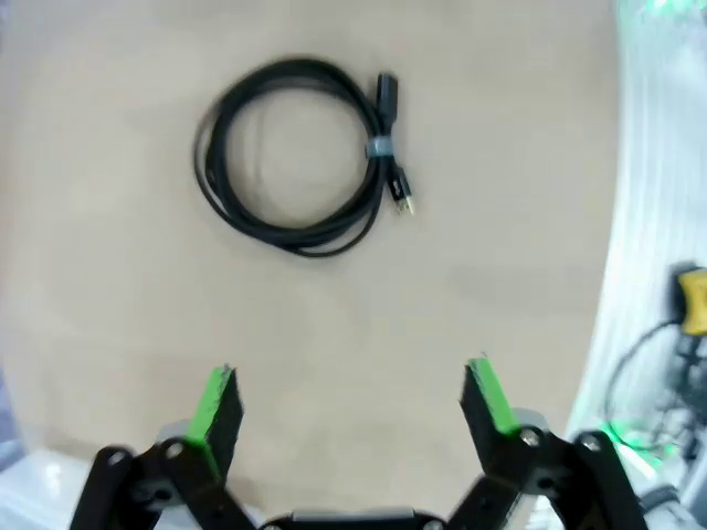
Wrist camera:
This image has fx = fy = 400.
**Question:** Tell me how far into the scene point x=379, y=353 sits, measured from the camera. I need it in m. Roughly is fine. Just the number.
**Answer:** 0.30

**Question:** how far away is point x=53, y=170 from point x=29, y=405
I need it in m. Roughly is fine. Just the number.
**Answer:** 0.27

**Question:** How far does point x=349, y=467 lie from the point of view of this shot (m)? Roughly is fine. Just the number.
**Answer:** 0.33

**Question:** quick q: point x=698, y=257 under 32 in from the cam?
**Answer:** Yes

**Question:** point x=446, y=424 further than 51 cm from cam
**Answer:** No

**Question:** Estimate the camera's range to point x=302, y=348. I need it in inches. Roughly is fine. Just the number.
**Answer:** 12

